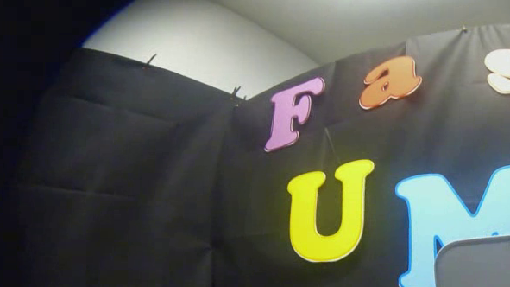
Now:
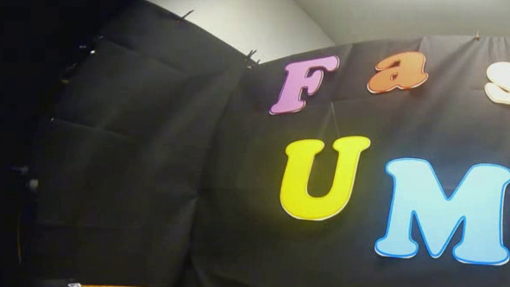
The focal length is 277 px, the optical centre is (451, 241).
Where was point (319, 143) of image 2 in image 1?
[320, 175]
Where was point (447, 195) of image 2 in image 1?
[471, 211]
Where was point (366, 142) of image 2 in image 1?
[369, 165]
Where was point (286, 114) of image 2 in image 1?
[281, 149]
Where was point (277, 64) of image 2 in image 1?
[263, 97]
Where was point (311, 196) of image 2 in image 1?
[323, 235]
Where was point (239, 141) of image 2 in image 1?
[239, 185]
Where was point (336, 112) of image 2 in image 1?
[332, 137]
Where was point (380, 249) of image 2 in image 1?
[405, 286]
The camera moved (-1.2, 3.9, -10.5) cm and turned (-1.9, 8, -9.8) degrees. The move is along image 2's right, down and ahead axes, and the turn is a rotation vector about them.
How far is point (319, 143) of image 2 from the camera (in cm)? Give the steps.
In image 1: (320, 175)
Lens distortion: too large to triangulate
Depth by eye ≈ 74.8 cm
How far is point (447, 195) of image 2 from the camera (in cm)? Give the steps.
In image 1: (471, 211)
Lens distortion: too large to triangulate
Depth by eye ≈ 73.2 cm
